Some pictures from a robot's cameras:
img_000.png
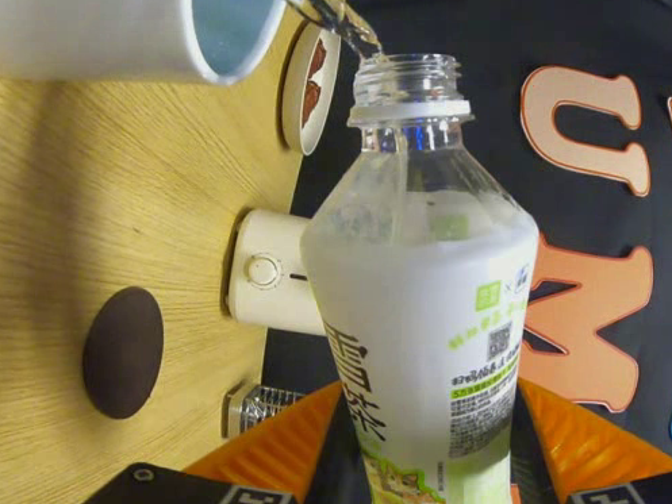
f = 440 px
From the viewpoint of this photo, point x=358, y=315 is 0.096 metres away.
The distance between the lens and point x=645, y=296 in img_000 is 0.620 metres.
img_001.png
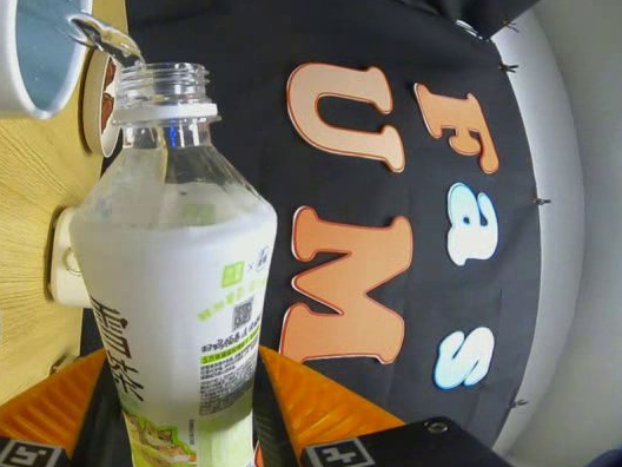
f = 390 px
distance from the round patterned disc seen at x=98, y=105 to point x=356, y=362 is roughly 0.663 metres
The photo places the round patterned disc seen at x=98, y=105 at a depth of 0.353 metres.
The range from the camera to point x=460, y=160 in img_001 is 0.928 metres.
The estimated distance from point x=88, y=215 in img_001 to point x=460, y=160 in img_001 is 0.975 metres.
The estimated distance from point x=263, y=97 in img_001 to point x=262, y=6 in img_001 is 0.293 metres.
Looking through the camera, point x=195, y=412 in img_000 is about 0.367 metres away.
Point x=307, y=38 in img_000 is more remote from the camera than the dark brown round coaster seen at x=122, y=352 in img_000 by 0.144 metres.
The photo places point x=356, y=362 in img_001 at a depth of 0.717 metres.
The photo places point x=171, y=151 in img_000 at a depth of 0.270 metres.
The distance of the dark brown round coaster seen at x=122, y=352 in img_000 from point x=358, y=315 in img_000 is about 0.220 metres.
